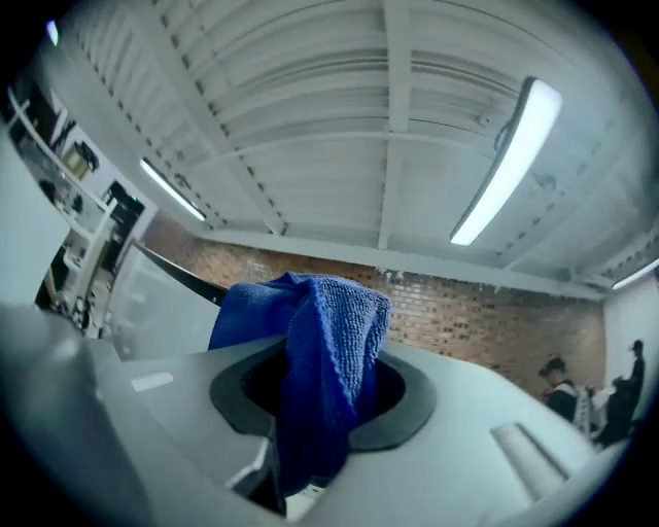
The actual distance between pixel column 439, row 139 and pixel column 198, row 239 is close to 3.87m.
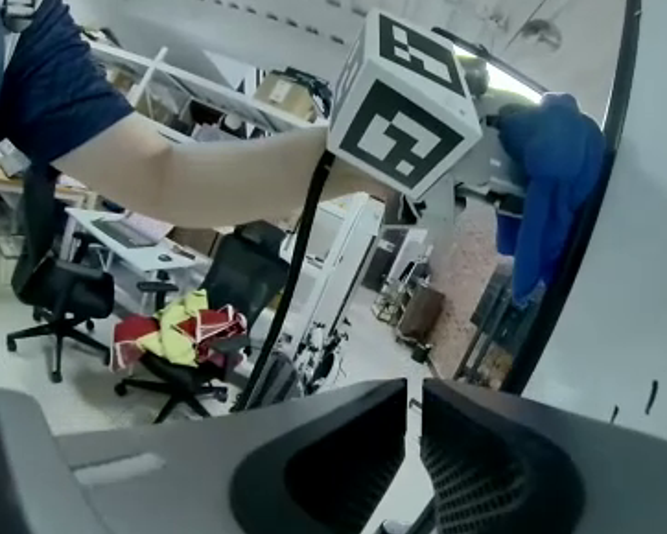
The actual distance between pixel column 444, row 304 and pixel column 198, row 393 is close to 3.40m.
